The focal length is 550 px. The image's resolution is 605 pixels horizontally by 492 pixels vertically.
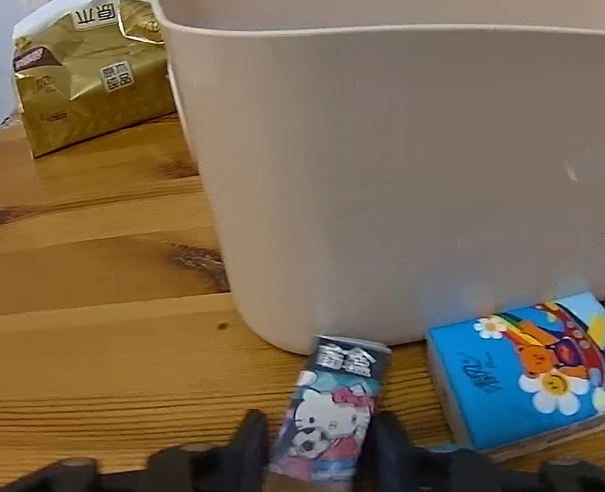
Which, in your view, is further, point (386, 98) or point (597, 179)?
point (597, 179)

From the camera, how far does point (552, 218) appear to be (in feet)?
0.49

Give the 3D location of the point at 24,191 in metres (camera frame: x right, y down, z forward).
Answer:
(-0.170, -0.036, 0.307)

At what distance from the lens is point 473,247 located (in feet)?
0.50

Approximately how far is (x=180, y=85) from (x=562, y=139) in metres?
0.10

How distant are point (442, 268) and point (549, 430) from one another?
2.26 inches

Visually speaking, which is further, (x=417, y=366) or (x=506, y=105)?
(x=417, y=366)

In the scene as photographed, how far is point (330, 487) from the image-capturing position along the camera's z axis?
0.13 meters

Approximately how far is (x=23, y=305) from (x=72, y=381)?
0.192 ft

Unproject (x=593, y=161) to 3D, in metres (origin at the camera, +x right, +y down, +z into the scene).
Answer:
(0.080, -0.025, 0.137)

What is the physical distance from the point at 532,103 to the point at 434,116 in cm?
2.5

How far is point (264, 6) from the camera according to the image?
0.28m

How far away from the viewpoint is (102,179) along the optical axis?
1.005 feet

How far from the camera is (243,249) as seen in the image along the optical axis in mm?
158

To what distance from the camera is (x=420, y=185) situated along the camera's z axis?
13.5 cm

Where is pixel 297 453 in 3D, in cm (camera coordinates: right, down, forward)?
(-0.2, 5.3, 13.5)

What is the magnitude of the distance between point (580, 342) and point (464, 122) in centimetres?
8.7

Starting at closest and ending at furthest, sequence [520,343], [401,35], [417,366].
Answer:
[401,35]
[520,343]
[417,366]

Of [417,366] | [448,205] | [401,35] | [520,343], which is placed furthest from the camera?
[417,366]

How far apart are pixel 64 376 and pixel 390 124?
0.15m

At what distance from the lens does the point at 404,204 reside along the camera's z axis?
139 millimetres

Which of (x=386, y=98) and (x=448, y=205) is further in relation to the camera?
(x=448, y=205)

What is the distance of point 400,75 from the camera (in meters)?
0.11
